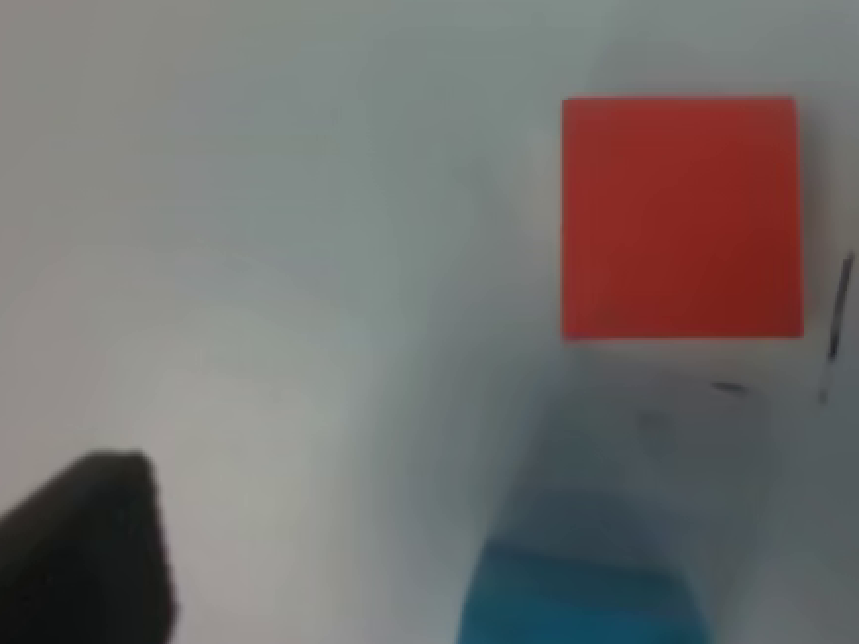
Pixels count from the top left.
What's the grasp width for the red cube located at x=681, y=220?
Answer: It measures about 3.9 cm.
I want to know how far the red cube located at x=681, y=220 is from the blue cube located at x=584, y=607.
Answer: My estimate is 6.3 cm.
